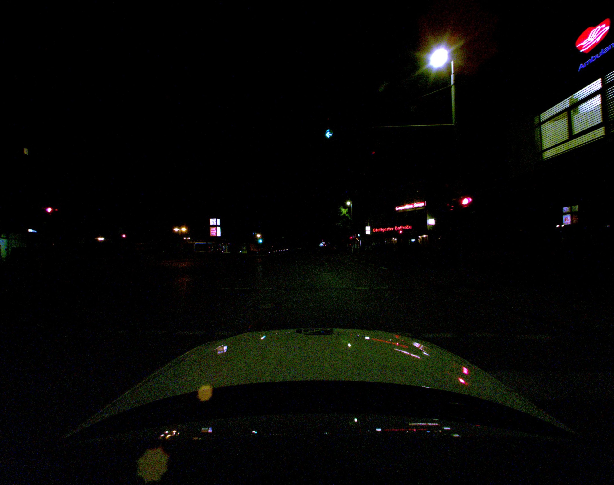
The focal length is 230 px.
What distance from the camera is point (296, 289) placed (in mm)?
7825

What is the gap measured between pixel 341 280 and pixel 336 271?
371 cm

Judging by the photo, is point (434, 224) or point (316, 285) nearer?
point (316, 285)

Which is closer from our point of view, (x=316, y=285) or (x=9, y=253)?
(x=316, y=285)

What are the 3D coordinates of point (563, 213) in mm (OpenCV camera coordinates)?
(14533, -1578, 13230)

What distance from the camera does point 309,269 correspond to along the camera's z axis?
14.3 m

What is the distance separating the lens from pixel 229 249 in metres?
53.2

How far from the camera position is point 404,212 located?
35391mm

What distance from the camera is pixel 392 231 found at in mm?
36808

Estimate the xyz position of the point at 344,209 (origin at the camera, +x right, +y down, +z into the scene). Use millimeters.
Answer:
(5628, -5205, 38785)

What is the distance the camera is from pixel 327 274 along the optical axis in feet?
38.2

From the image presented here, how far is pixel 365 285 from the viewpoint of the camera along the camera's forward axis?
8.40m

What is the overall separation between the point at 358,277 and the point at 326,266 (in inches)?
238

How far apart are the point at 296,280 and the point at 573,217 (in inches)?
631

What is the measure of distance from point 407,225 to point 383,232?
445 cm

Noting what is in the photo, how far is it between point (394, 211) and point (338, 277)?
97.4ft

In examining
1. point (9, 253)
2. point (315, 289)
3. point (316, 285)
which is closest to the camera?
point (315, 289)

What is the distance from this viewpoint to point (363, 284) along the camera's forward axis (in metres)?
8.93

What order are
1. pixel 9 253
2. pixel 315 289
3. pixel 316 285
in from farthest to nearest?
pixel 9 253 → pixel 316 285 → pixel 315 289

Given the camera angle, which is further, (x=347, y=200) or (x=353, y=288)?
(x=347, y=200)

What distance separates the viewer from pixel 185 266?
19.7 metres

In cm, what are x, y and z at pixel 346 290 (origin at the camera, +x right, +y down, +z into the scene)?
(115, 160, 751)

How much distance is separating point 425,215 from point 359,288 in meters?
29.5
